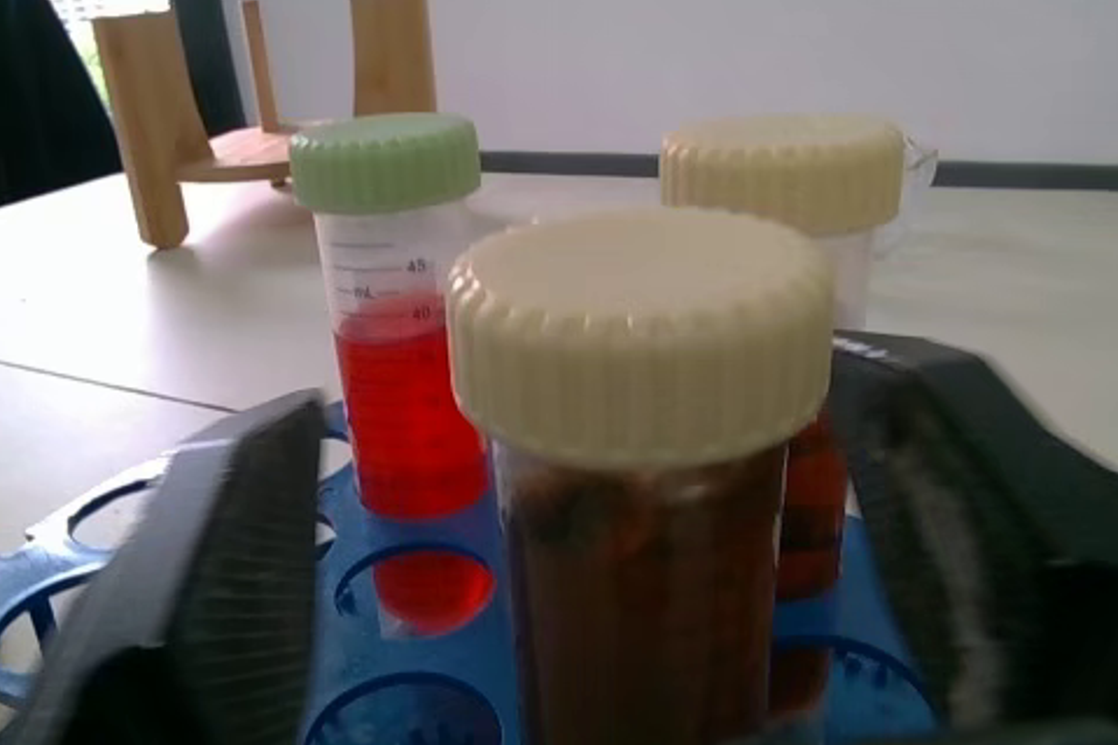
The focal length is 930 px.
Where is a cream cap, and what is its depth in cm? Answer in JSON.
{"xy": [652, 337], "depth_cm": 7.1}
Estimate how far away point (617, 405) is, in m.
0.073
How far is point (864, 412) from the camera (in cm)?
8.8
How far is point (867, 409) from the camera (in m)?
0.087
